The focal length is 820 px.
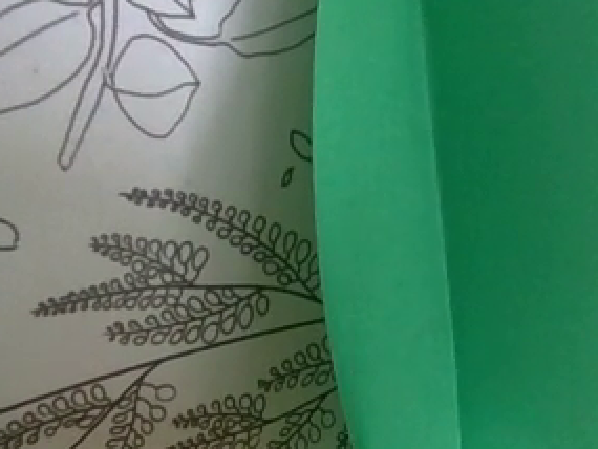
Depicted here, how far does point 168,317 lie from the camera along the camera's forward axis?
87mm

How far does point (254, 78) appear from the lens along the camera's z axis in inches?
3.46

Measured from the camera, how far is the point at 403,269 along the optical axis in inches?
3.61

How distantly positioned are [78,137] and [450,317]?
48 mm

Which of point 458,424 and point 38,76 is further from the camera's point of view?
point 458,424

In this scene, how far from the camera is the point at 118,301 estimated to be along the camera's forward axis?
0.08 metres

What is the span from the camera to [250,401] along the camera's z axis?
9.5cm

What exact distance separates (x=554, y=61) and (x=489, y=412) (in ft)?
0.14

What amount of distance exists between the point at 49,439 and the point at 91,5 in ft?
0.14

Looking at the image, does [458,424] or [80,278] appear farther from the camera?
[458,424]

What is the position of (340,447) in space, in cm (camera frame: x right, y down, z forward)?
(0.5, 2.9, 10.4)

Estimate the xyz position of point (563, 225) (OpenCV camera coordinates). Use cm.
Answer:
(3.0, 0.0, 9.1)

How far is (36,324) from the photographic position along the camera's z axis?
0.08 meters

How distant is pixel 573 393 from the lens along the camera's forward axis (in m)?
0.10

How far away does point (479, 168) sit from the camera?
0.09 metres

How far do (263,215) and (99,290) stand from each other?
0.02 m

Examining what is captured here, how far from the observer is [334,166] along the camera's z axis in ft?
0.29

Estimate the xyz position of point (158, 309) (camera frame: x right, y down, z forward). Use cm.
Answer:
(-1.4, 0.9, 8.6)
